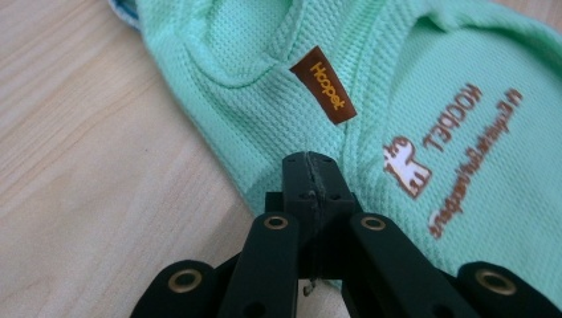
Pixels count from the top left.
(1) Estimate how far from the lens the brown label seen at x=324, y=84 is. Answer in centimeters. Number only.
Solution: 10.1
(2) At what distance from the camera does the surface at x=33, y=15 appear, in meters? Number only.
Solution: 0.136
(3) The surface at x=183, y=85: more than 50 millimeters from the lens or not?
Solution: Yes
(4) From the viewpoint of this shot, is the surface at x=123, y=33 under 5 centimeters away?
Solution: No
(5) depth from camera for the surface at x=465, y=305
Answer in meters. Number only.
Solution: 0.047
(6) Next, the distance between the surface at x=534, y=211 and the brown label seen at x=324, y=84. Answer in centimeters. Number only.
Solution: 8.6
